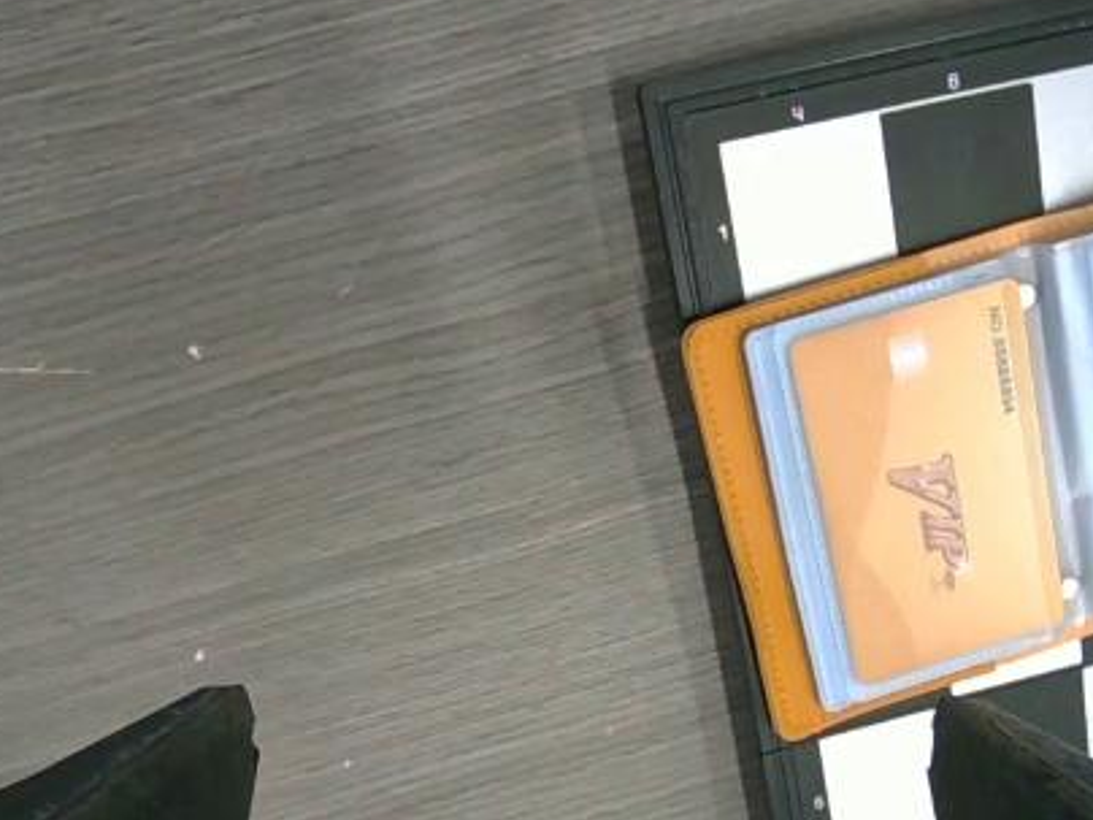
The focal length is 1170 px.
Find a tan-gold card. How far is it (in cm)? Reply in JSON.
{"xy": [915, 380], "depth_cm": 26.1}
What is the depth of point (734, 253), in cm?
25.6
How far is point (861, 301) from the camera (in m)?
0.255
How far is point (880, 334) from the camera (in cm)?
25.7
